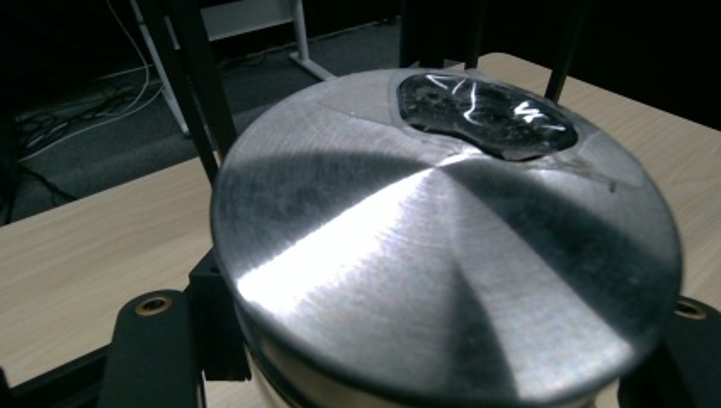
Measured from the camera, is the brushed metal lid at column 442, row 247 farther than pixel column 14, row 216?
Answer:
Nope.
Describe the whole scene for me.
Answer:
A round, shiny metal object fills much of the view, with a dark, glossy, irregularly shaped patch near the far edge of its top. It is above a light wood-look table, with black gripper parts on both sides. Behind the table, there is a dark floor with loose cables and the pale legs of another piece of furniture.
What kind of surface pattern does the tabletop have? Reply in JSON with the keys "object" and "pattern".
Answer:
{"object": "tabletop", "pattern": "light wood grain"}
